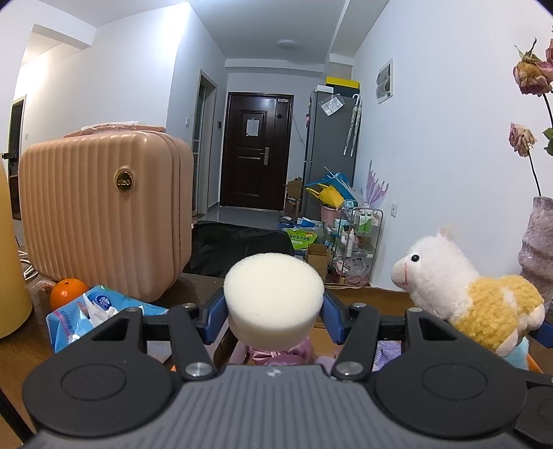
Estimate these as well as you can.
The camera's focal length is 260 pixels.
Would you say the white wedge-shaped sponge is wider than 9.2 centimetres? -> nope
camera-relative depth of the white wedge-shaped sponge versus the pink ribbed case at [91, 231]: farther or closer? -> closer
To get to the pink ribbed case at [91, 231], must the white wedge-shaped sponge move right or left in the picture? -> left
